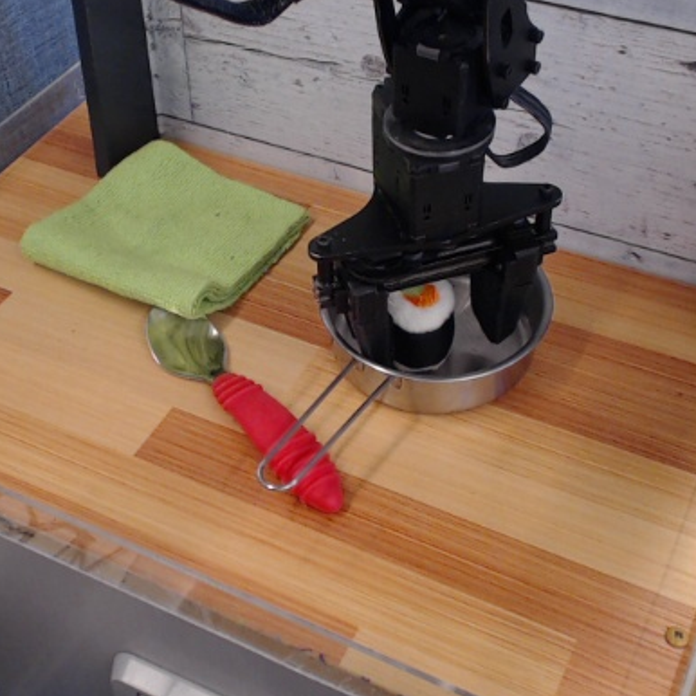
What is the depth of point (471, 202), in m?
0.41
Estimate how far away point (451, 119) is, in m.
0.38
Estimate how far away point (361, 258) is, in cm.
42.7
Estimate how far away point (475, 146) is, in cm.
38.1
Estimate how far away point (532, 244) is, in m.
0.43
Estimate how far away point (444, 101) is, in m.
0.37
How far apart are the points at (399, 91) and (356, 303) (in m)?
0.09
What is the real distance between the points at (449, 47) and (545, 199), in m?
0.09
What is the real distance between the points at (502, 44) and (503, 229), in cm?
9.6
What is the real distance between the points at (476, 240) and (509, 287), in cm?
2.3
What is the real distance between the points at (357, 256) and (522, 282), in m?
0.07
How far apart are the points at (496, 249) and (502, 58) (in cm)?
9.6
